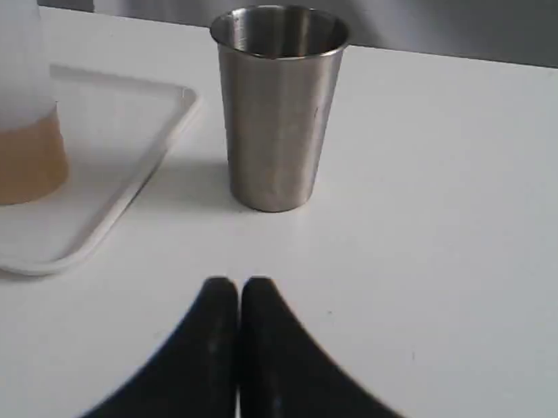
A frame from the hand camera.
the spot at column 92, row 313 or the spot at column 73, row 195 farther away	The spot at column 73, row 195
the spot at column 19, row 414 or the spot at column 553, row 139 farther away	The spot at column 553, row 139
the spot at column 451, row 68 or the spot at column 460, row 355 farther away	The spot at column 451, row 68
point-to-point distance the spot at column 451, row 68–the spot at column 73, row 195	16.2 inches
camera depth of the spot at column 208, row 327	3.8 inches
line length the spot at column 19, row 414 to the spot at column 460, row 355	9.0 inches
